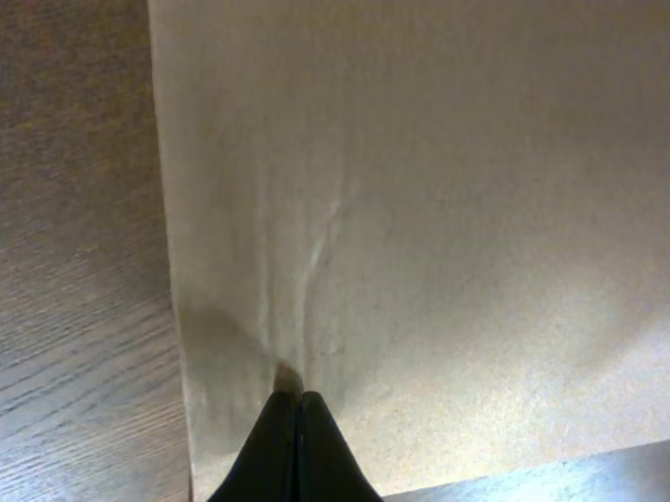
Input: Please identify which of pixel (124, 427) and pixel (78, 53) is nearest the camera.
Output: Looks like pixel (78, 53).
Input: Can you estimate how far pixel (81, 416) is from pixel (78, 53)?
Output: Around 14.6 cm.
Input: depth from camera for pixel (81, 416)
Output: 18.6 cm.
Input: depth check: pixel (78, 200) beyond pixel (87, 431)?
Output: No
